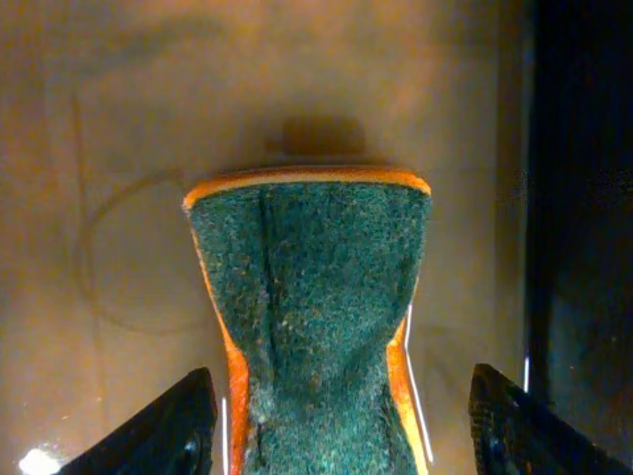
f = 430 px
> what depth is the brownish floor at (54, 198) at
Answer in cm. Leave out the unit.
11.8
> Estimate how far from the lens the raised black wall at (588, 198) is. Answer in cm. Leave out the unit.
9.6
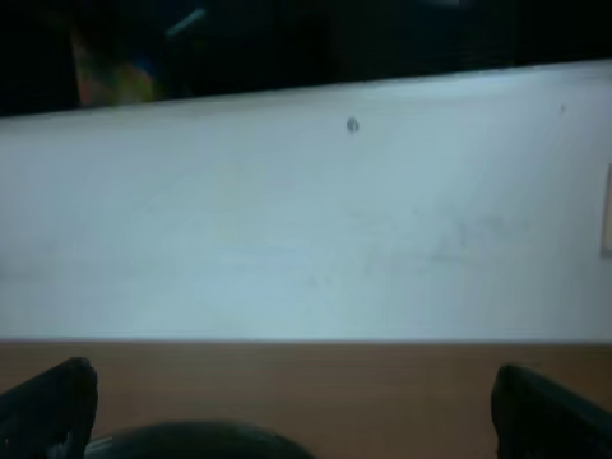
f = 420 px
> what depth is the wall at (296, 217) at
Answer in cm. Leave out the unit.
63.3
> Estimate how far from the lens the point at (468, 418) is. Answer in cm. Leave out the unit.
46.9
